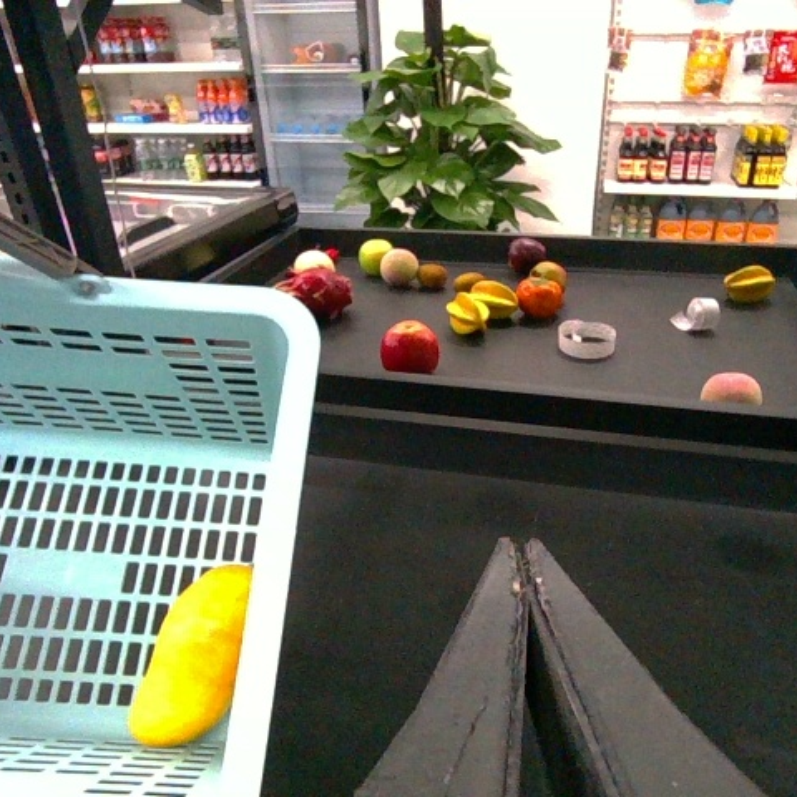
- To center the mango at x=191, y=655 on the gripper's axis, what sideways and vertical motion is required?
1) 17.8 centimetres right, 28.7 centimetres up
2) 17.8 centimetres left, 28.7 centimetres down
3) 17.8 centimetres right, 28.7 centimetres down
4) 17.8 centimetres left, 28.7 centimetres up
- 2)
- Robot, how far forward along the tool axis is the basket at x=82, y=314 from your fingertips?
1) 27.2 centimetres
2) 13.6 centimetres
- 1)
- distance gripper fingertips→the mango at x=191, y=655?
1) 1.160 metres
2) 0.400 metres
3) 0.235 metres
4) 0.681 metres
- 2)
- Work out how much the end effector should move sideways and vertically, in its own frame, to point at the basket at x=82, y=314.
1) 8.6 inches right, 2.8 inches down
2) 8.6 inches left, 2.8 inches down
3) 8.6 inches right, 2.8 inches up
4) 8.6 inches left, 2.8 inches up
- 2)
